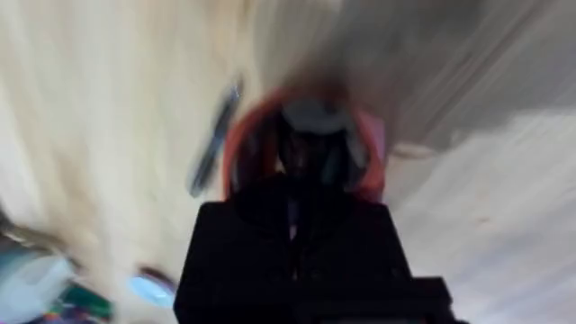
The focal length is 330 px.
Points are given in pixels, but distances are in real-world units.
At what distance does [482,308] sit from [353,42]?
11.13 inches

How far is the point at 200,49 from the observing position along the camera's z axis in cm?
23.6

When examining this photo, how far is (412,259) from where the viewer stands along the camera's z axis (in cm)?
30.3

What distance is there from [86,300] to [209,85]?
703mm

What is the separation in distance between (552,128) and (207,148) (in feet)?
0.818

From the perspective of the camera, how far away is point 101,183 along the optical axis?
406mm

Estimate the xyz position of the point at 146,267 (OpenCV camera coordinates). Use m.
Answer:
(-0.235, 0.179, 0.532)

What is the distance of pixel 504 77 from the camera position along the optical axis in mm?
182

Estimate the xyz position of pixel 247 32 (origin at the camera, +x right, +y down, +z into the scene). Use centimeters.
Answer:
(-2.9, -8.2, 21.6)

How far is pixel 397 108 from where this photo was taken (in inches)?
8.44

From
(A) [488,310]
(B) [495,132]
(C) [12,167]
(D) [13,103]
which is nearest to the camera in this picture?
(B) [495,132]

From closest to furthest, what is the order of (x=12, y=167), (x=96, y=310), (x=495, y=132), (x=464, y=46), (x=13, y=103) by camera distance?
(x=464, y=46), (x=495, y=132), (x=13, y=103), (x=12, y=167), (x=96, y=310)

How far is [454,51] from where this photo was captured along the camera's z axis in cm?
18.2

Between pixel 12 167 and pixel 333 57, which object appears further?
pixel 12 167

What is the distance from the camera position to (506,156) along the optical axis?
0.210m

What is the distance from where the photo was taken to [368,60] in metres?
0.201

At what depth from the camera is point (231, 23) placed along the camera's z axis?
0.216m

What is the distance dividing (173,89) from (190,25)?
0.061 m

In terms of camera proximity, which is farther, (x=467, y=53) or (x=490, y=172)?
(x=490, y=172)

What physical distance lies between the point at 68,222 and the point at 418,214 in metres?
0.526

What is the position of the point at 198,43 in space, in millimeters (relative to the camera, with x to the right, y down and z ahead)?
(-66, -81, 233)

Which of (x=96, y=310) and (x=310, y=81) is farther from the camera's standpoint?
(x=96, y=310)
